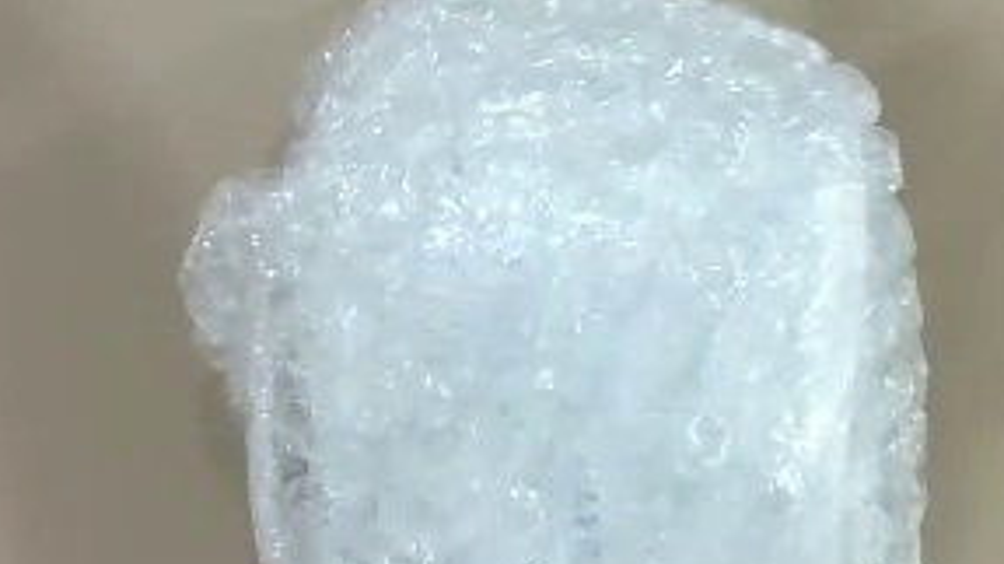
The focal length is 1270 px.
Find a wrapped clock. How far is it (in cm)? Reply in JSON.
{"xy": [585, 453], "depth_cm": 13.8}
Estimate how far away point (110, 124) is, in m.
0.195
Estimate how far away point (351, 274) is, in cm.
13.6
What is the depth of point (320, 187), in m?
0.138
